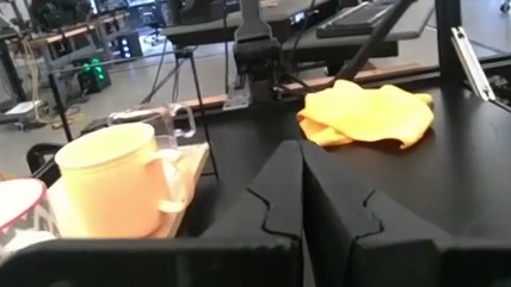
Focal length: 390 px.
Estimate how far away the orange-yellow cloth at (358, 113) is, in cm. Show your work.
Actual size: about 19.1 cm
Opposite edges: (300, 112), (432, 116)
Apparent size = sqrt((432 - 300)^2 + (116 - 112)^2) = 132 px
Distance from the camera = focal length * actual size / apparent size = 390 * 19.1 / 132 = 56.4 cm
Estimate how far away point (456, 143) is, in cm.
49.2
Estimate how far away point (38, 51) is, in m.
3.892
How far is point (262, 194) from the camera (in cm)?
7.3
